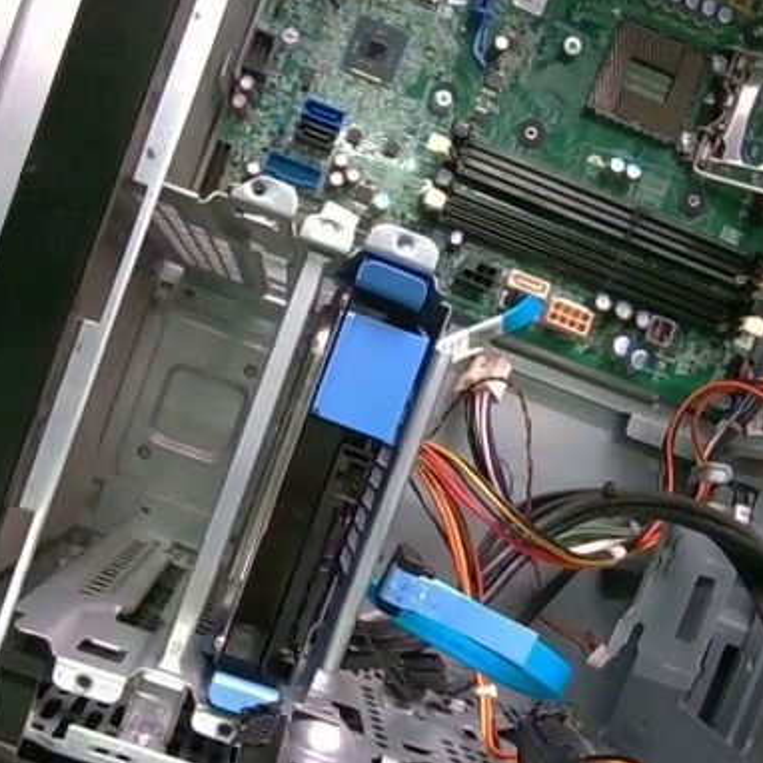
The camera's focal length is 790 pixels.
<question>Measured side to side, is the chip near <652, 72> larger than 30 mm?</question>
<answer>yes</answer>
